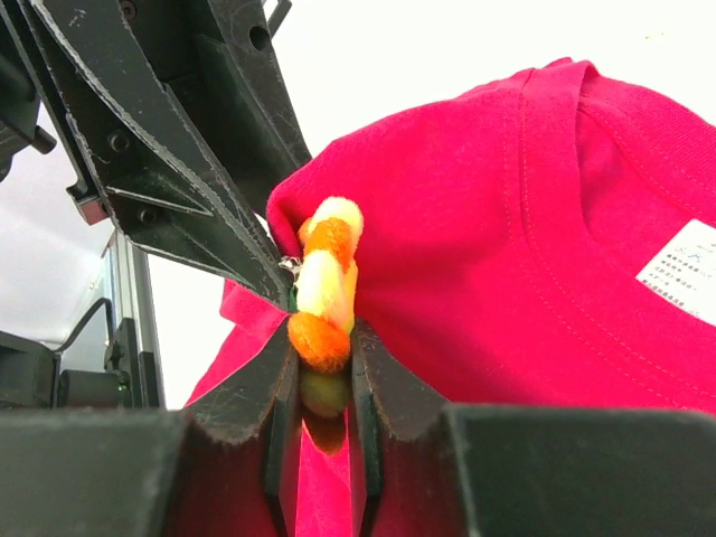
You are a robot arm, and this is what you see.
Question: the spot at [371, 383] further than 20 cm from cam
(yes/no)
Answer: no

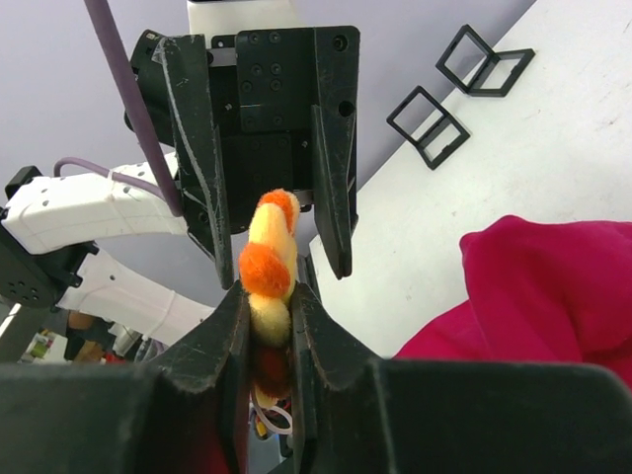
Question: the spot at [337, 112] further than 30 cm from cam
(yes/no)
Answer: no

